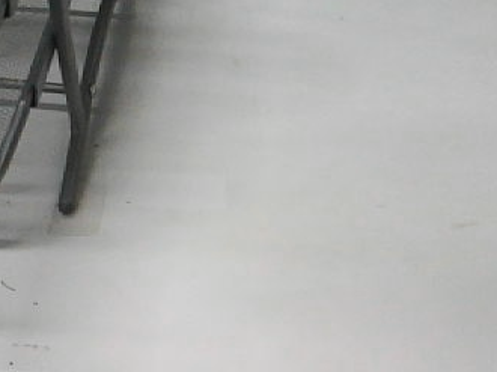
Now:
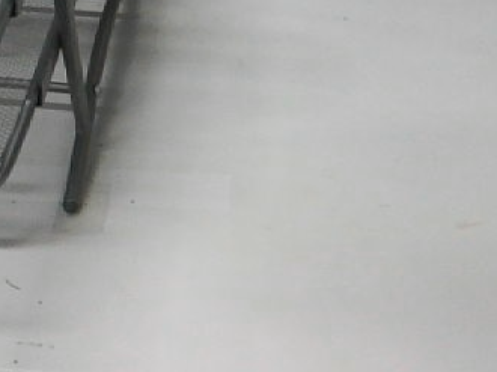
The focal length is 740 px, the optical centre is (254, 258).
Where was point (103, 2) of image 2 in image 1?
[98, 2]
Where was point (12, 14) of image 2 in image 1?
[6, 14]
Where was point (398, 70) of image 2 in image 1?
[395, 69]
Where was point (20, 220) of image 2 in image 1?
[15, 221]
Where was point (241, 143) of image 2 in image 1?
[238, 144]
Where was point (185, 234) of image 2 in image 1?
[182, 234]
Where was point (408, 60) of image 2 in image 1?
[405, 60]
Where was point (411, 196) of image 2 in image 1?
[409, 196]
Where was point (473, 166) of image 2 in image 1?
[470, 166]
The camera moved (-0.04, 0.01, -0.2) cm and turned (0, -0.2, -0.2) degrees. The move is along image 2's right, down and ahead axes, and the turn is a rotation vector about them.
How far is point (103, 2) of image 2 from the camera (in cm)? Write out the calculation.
Same point in image 1: (98, 2)
Lens distortion: small
Corrected for the turn = (98, 2) rotated by (0, 0.2, 0.2) degrees = (102, 2)
Parallax in x = 102 - 103 = -1 px, too small to triangulate
Depth ≈ 55.8 cm
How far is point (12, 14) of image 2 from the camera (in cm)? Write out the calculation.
Same point in image 1: (6, 14)
Lens distortion: small
Corrected for the turn = (6, 14) rotated by (0, 0.2, 0.2) degrees = (10, 13)
Parallax in x = 10 - 12 = -2 px, too small to triangulate
Depth ≈ 36.6 cm
